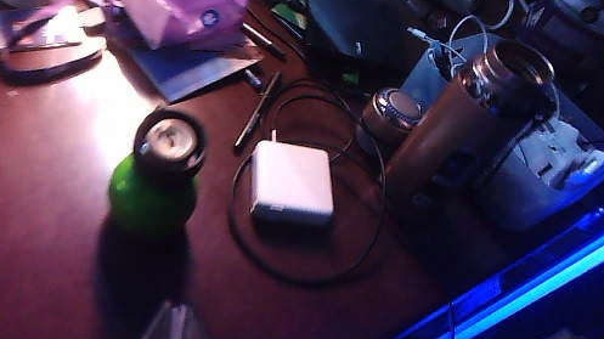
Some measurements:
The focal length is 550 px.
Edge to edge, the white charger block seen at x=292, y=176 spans 8 centimeters.
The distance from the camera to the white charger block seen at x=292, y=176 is 57 centimeters.
